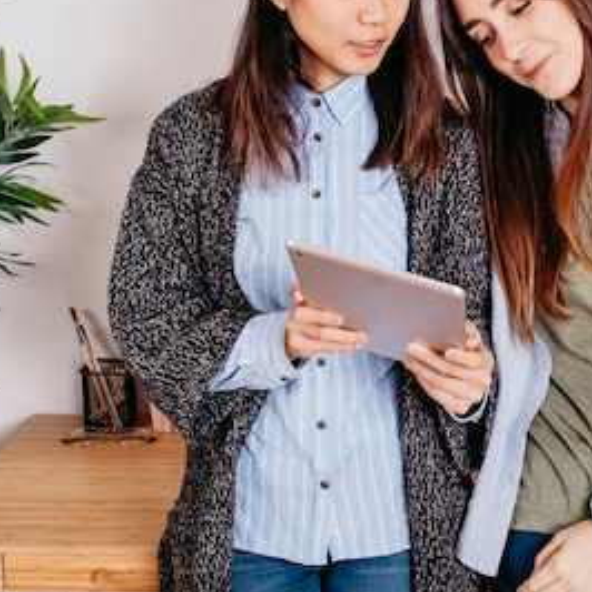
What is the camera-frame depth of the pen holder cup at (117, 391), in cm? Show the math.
Edge pixels: (107, 357), (107, 429)
True size parallel to the image plane: about 13.1 cm
Apparent size = 429 - 357 = 72 px
Focal length: about 1180 px
Distance = focal length * true size / apparent size = 1180 * 13.1 / 72 = 214.7 cm
